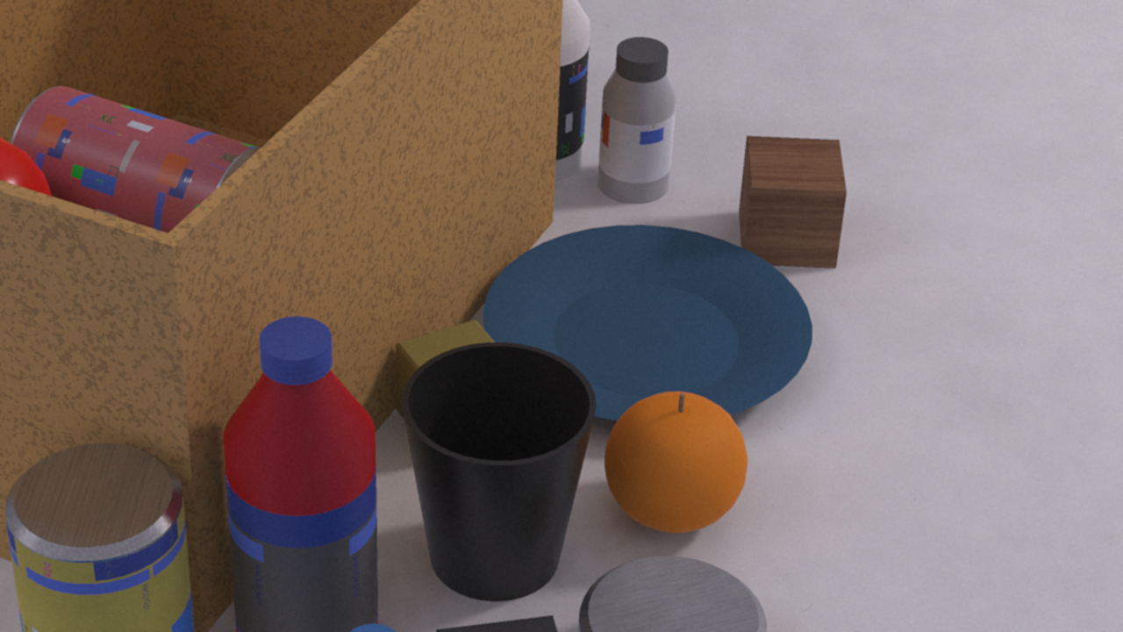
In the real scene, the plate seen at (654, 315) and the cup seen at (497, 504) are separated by 0.26 meters, point to point.
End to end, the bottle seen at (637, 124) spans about 0.10 meters.
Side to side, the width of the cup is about 0.08 meters.
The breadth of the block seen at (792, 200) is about 0.06 meters.
